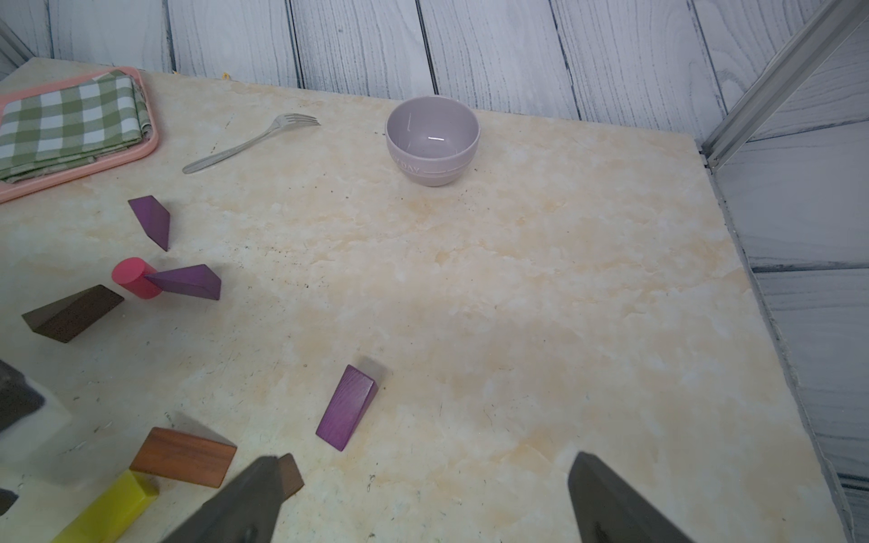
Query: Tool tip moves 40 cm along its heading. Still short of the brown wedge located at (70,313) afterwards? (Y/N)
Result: N
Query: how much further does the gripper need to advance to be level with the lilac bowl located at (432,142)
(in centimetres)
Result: The lilac bowl located at (432,142): 38.0 cm.
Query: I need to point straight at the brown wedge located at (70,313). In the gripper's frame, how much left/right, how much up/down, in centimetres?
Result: To line the gripper up with the brown wedge located at (70,313) in its own frame, it should move 34.0 cm to the left and 5.9 cm down.
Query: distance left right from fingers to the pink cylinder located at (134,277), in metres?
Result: Approximately 0.292 m to the left.
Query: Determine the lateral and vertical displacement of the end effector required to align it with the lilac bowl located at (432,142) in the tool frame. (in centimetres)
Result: Aligning the claw with the lilac bowl located at (432,142) in the gripper's own frame takes 0.1 cm to the right and 6.9 cm up.
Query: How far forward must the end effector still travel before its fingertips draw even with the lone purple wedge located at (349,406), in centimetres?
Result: About 13.0 cm, forward only.
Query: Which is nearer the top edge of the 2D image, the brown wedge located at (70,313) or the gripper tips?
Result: The brown wedge located at (70,313) is closer to the top edge than the gripper tips.
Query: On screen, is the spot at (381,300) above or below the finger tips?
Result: The spot at (381,300) appears above the finger tips in the image.
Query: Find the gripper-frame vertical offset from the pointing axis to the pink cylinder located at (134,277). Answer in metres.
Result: The up/down move of the end effector in its own frame that lines it up with the pink cylinder located at (134,277) is 0.036 m down.
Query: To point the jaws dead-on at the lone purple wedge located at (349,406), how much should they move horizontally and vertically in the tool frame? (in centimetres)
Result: The in-plane displacement from the gripper axis to the lone purple wedge located at (349,406) amounts to 7.1 cm to the left and 11.5 cm down.
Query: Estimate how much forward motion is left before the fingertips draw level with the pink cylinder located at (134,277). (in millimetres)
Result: The pink cylinder located at (134,277): 207 mm.
